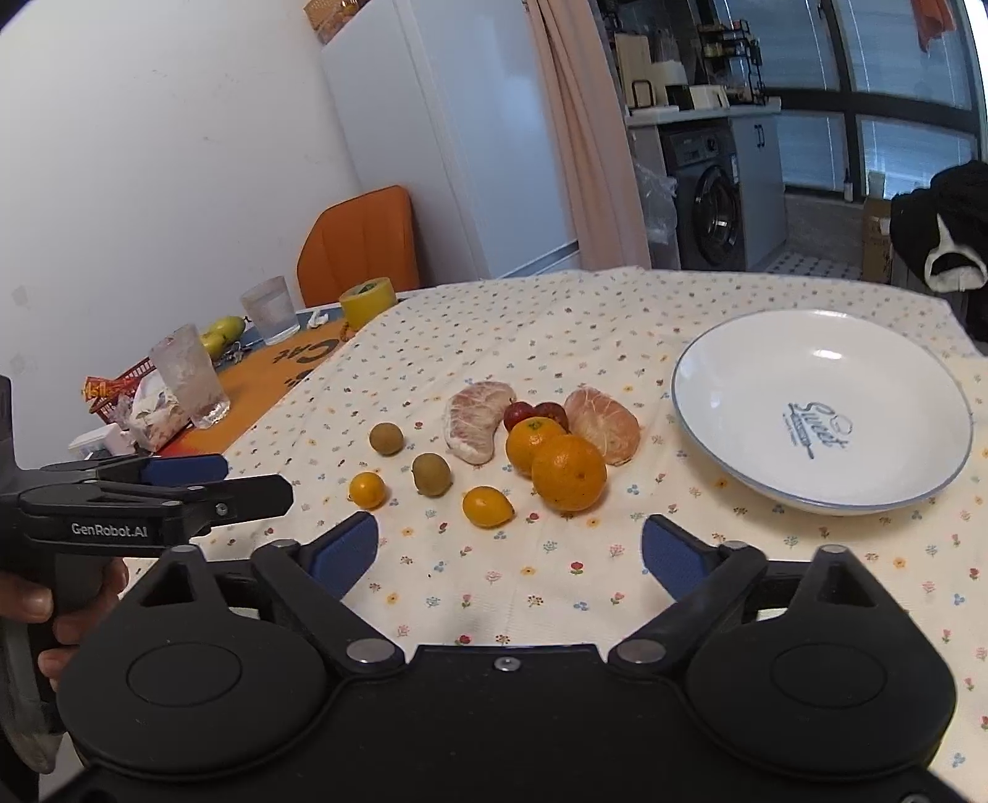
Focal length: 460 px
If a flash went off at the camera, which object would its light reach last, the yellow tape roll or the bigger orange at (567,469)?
the yellow tape roll

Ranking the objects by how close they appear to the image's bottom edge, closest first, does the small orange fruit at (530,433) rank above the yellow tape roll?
yes

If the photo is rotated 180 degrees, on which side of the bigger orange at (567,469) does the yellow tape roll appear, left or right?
right

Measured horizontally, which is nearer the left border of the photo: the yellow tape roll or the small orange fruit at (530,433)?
the yellow tape roll

